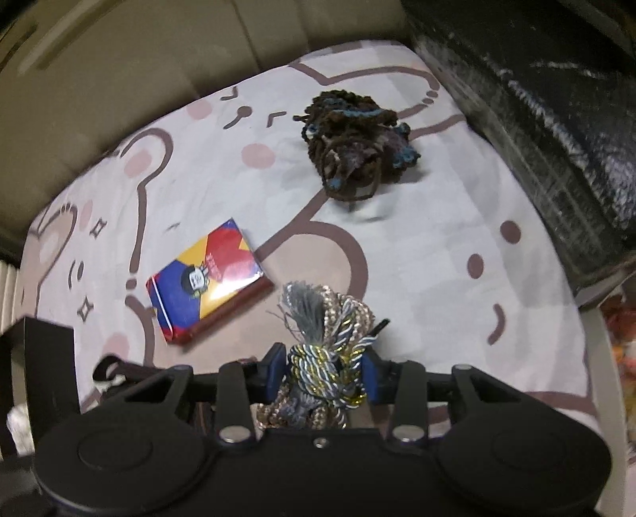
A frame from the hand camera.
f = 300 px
Q1. Need to know if the surface at (102, 250) is further from the camera than the pale cloth @ (417, 247).
A1. Yes

Q2. Depth reading at the dark ribbed mat @ (557, 131)?
A2. The depth is 14cm.

Q3. Tell me how far into the scene the surface at (100, 462) sits, measured from the camera.
A3. I'd say 4cm.

Q4. What is the true 3D distance from the surface at (452, 45) to the dark ribbed mat @ (557, 131)?
A4. They're about 14cm apart.

Q5. Now find how far the pale cloth @ (417, 247) is from the surface at (138, 113).
A5. They're about 40cm apart.

Q6. how far is the surface at (530, 174) from the surface at (306, 168) in real life
A6. Around 19cm.

Q7. the depth at the surface at (138, 113)?
A7. Approximately 31cm.

